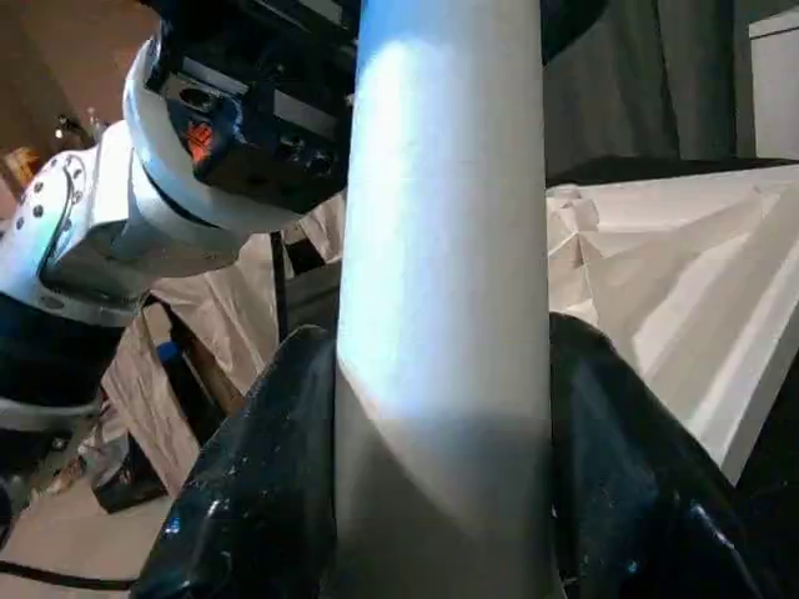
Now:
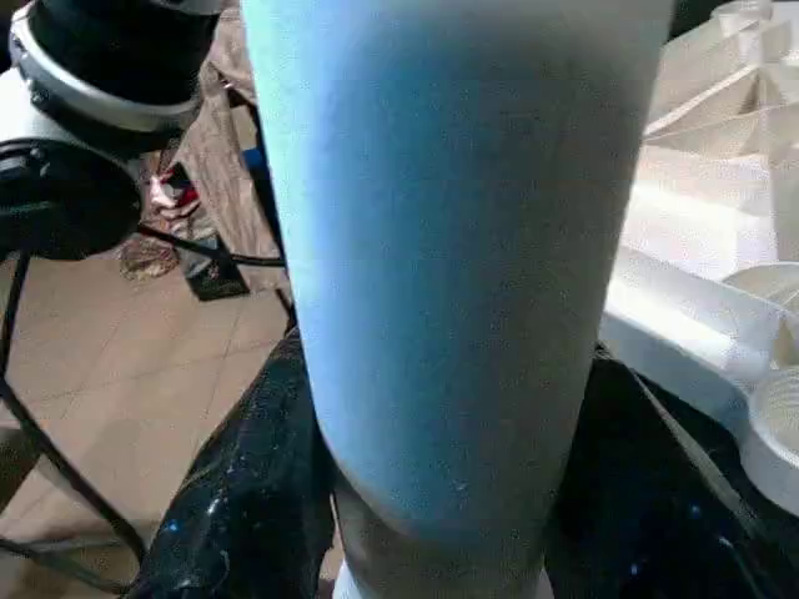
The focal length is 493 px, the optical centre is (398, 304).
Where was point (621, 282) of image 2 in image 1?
hidden
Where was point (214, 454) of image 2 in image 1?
on the gripper
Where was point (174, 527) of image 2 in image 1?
on the gripper
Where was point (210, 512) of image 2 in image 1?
on the gripper
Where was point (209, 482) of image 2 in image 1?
on the gripper
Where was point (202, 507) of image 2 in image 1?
on the gripper
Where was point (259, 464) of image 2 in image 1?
on the gripper
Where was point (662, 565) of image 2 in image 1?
on the gripper
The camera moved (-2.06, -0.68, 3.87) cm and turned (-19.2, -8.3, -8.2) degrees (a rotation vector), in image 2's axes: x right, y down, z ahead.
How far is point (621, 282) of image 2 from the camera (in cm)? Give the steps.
In image 1: hidden, so can't triangulate
Estimated depth ≈ 28.8 cm
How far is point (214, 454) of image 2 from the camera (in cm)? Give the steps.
In image 1: it moves with the camera, so can't triangulate
Estimated depth ≈ 6.7 cm
